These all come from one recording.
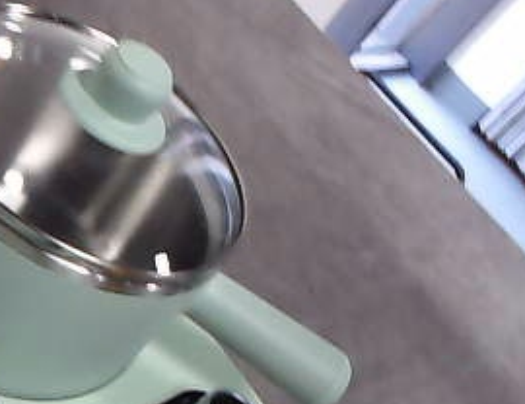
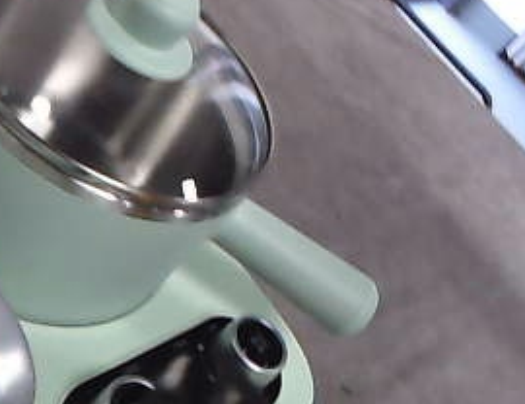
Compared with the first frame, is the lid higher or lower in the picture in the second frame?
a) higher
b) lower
a
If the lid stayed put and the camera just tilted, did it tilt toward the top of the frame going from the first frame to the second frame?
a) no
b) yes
a
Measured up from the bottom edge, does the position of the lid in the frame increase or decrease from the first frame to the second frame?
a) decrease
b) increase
b
